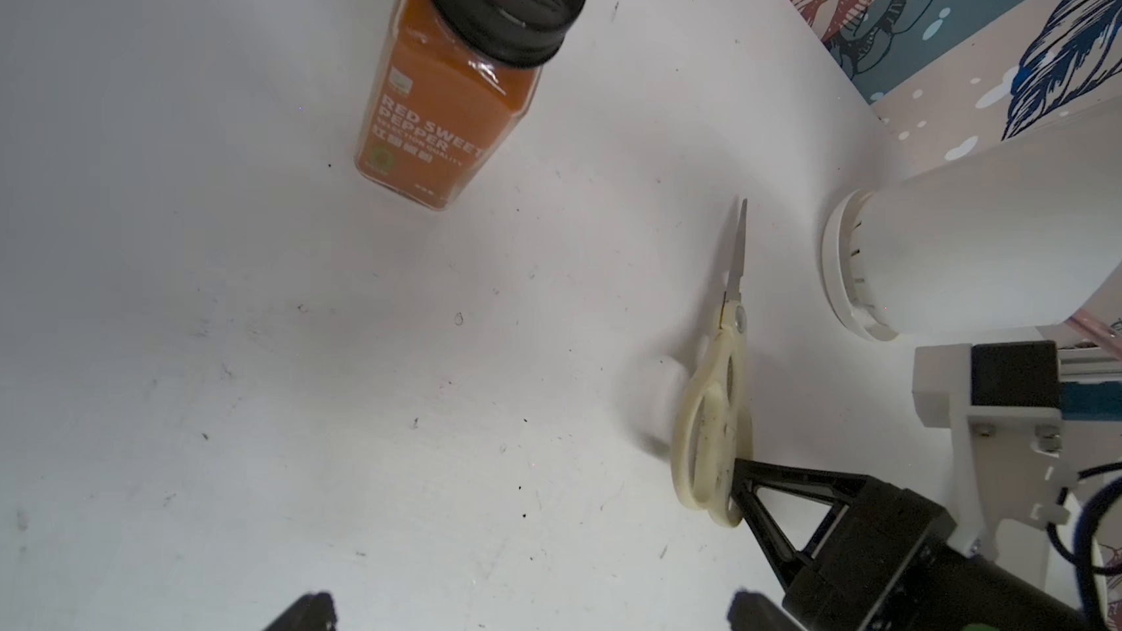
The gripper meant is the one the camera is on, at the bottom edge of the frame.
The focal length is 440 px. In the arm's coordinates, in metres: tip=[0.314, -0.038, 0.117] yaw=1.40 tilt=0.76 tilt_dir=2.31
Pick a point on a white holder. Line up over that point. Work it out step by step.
White holder: at (1001, 248)
Going straight down, the gripper lands at: (409, 517)
Offset right in the picture ≈ 0.327 m
Offset up in the picture ≈ 0.132 m
Picture right, in the arm's axes = (cos(yaw), sin(yaw)) = (cos(1.40), sin(1.40)) = (0.170, 0.985)
Picture up, in the arm's axes = (-sin(yaw), cos(yaw)) = (-0.985, 0.170)
Move = offset right × picture right + offset up × picture up = 0.327 × (0.170, 0.985) + 0.132 × (-0.985, 0.170) = (-0.074, 0.345) m
New position = tip + move = (0.314, -0.038) + (-0.074, 0.345) = (0.240, 0.307) m
Length of the move = √((-0.074)² + 0.345²) = 0.353 m
Lined up already (within 0.02 m)? 0.353 ≥ 0.02, so no
